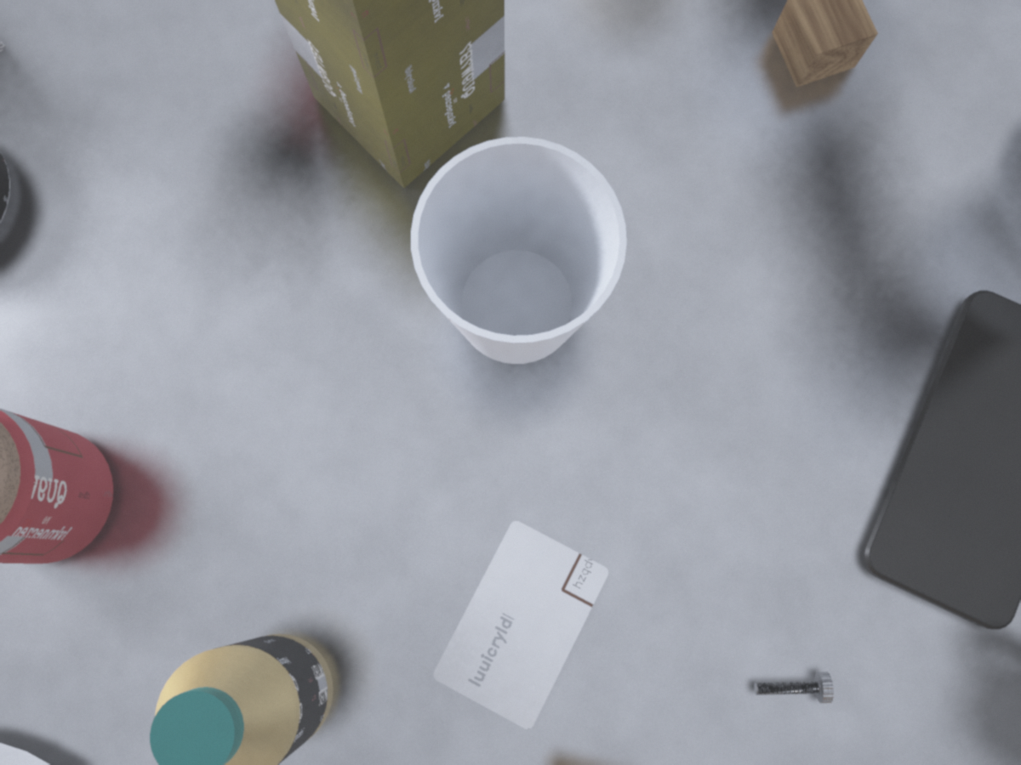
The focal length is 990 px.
Now find how far the cup at (518, 245) is from the cube at (823, 36). Answer in a sentence. In the real scene, the cube at (823, 36) and the cup at (518, 245) are separated by 188mm, point to point.
Measure the bottle at (242, 704) to the phone at (961, 476), straight line. Answer in a sentence. The distance of the bottle at (242, 704) from the phone at (961, 476) is about 352mm.
I want the one farther from the camera, the phone at (961, 476) or the bottle at (242, 704). Answer in a sentence. Checking the phone at (961, 476) against the bottle at (242, 704), the farther from the camera turns out to be the phone.
